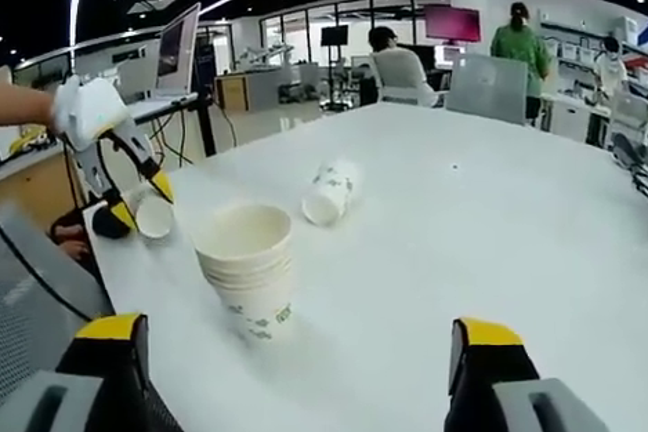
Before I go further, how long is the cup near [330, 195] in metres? 0.099
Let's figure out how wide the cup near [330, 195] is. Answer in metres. 0.059
